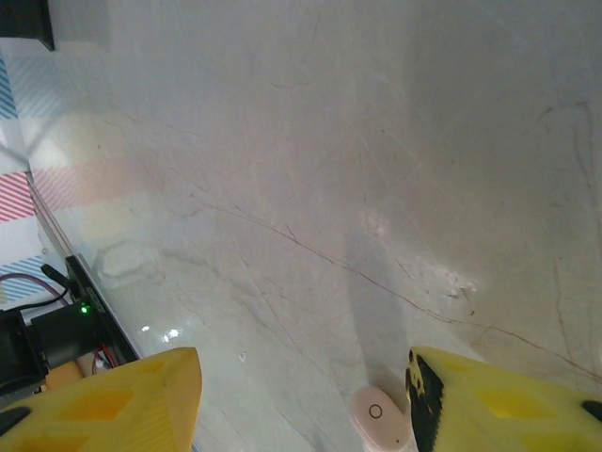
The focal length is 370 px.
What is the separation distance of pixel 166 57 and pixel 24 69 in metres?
0.334

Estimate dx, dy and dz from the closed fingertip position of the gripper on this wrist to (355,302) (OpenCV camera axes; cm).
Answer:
(1.8, -1.0, 3.1)

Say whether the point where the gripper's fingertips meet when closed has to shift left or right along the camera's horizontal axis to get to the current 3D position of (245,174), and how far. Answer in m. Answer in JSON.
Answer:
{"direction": "left", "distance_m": 0.022}

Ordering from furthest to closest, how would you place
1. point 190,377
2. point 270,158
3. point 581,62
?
point 270,158 → point 190,377 → point 581,62

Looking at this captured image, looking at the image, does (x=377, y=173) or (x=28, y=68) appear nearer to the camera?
(x=377, y=173)

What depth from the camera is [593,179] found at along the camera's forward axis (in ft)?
0.225

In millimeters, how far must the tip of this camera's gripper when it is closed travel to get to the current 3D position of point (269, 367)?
94

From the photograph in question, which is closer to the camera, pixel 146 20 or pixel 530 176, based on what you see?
pixel 530 176

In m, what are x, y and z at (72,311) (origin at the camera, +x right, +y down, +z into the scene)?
(-0.261, 0.098, 0.428)

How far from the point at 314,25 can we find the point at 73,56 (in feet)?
0.789

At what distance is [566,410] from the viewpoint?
2.40 inches

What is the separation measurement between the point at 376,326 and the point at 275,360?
7.1cm

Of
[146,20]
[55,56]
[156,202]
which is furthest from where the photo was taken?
[55,56]

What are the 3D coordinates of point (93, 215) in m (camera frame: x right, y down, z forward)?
(-0.192, -0.011, 0.347)

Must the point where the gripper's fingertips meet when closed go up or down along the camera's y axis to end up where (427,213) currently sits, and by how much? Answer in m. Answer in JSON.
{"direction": "up", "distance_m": 0.039}

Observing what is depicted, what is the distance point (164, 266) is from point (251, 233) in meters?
0.115

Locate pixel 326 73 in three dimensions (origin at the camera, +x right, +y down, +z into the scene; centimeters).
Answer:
(0.9, -4.4, 10.7)

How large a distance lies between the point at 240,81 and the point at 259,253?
69 millimetres

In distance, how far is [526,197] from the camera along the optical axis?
78 millimetres

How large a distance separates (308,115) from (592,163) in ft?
0.242

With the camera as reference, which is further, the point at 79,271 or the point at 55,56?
the point at 79,271

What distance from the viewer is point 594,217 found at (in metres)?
0.070

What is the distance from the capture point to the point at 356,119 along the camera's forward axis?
0.339 ft

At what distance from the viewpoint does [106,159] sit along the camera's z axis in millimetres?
274

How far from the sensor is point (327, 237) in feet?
0.410

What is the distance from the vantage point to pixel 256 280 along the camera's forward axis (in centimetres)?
16.6

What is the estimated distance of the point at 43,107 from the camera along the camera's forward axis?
0.379 meters
